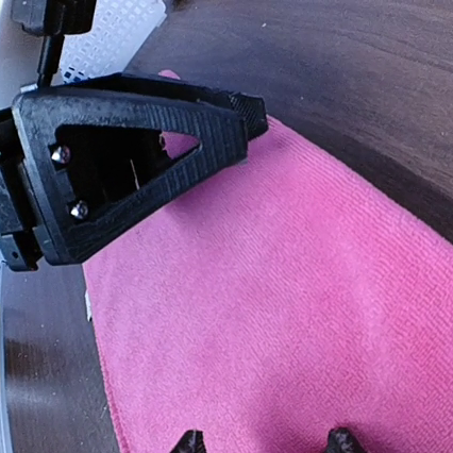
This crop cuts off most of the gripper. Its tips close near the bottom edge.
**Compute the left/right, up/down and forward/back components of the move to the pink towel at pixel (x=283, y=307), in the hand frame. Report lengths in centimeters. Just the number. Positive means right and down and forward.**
(+0.5, -2.3, +3.9)

